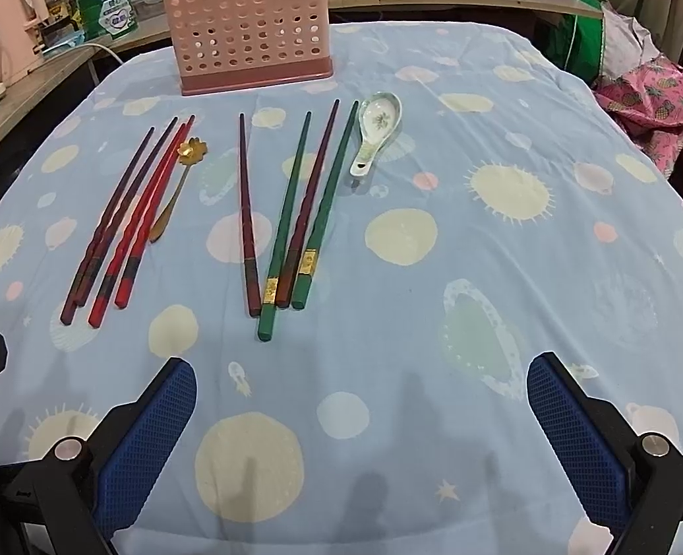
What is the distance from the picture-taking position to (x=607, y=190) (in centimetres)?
27.0

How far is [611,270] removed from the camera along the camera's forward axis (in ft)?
0.73

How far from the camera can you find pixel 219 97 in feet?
1.34

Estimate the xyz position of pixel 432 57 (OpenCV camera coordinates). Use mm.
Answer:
(112, -275, 452)

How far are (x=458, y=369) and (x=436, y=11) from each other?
753 millimetres

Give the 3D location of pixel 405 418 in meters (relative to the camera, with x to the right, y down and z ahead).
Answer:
(0.029, 0.067, 0.183)

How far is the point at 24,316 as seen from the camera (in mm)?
236

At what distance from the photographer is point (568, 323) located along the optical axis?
0.673 ft

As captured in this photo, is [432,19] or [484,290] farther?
[432,19]

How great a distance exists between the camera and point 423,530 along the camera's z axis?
148 millimetres

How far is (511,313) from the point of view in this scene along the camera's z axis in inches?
8.40

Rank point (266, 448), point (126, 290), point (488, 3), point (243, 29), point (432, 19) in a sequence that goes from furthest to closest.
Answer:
point (432, 19) > point (488, 3) > point (243, 29) > point (126, 290) > point (266, 448)

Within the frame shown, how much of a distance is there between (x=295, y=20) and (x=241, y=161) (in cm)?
19.4

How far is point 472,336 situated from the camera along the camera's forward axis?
0.21m

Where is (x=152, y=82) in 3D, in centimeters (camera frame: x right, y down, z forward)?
(-26.4, -26.1, 47.2)

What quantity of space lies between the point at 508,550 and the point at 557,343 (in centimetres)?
11.3

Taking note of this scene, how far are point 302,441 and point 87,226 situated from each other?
252 millimetres

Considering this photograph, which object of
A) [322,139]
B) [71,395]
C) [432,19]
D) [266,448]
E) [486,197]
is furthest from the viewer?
[432,19]

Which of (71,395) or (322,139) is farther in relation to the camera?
(322,139)

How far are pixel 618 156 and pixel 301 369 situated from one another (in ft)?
1.07

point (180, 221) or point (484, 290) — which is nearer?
point (484, 290)

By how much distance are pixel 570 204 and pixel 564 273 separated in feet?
0.23

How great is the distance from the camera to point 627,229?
0.24 m
